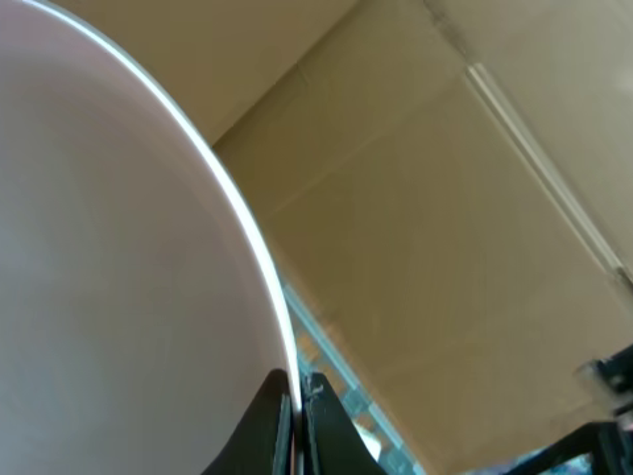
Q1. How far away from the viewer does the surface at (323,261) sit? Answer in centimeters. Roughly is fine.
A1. Approximately 78 cm

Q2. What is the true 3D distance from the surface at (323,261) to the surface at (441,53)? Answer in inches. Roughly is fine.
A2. Approximately 15 in

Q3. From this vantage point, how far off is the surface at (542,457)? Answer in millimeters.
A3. Approximately 288 mm

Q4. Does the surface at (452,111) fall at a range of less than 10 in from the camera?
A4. No

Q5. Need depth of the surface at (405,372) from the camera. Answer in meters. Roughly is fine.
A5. Approximately 0.78 m

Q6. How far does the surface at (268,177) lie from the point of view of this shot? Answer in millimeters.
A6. Approximately 784 mm

